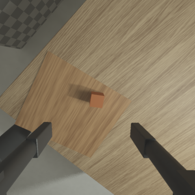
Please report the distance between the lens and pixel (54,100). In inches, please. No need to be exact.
The depth is 14 in.
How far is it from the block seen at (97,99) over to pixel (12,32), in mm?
Somewhere around 694 mm.
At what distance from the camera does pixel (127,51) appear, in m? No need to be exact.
0.33 m or so.
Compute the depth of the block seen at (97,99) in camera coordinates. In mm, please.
The depth is 333 mm.
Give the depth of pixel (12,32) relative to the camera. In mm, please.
648 mm from the camera.
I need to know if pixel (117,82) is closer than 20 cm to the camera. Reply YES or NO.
NO
